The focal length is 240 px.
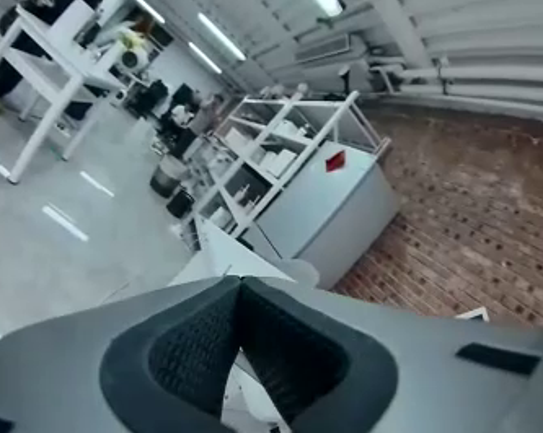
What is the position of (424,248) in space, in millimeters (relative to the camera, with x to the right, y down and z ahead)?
(1033, 249, 1608)

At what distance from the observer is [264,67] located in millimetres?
4562

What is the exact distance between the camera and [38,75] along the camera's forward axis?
796 mm

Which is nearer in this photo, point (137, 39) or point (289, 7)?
point (137, 39)

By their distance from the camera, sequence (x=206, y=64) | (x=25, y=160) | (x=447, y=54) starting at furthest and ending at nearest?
(x=206, y=64) > (x=447, y=54) > (x=25, y=160)

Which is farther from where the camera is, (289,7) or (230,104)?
(230,104)

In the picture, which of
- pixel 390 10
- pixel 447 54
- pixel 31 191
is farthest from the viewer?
pixel 447 54

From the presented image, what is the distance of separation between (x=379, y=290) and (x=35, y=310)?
6.205 feet

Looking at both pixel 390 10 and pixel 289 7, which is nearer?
pixel 390 10

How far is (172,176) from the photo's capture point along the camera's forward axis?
2.690m

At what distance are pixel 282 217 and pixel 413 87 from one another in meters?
1.753

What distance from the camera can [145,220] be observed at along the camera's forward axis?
205.8 cm

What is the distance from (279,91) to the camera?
3418 millimetres

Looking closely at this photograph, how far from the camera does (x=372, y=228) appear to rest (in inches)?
69.02

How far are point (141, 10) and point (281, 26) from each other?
11.453 ft

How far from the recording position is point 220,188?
270.0cm

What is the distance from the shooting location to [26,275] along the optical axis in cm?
77.6

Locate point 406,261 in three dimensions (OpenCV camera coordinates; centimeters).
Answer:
(92.0, 33.2, 165.4)

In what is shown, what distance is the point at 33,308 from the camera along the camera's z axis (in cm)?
72.2

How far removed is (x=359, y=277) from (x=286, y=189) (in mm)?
851

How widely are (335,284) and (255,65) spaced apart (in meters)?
4.526

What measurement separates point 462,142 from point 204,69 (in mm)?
4709

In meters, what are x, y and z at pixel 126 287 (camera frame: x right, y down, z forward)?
(-0.806, 0.440, 1.289)
